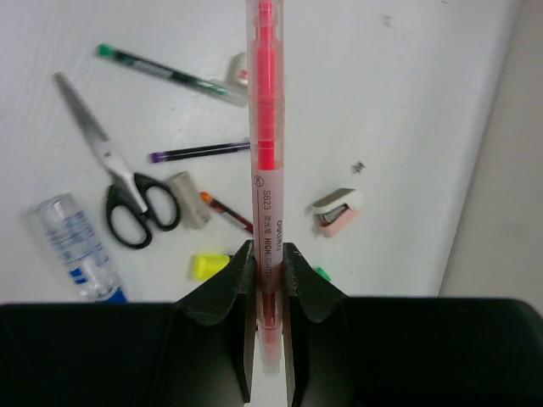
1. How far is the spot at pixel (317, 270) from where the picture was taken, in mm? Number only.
408
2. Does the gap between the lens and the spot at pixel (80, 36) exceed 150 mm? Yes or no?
yes
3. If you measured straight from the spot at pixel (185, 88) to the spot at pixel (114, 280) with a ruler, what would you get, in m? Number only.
0.183
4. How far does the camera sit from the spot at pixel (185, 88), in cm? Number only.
31.3
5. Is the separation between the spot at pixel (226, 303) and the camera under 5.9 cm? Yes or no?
no
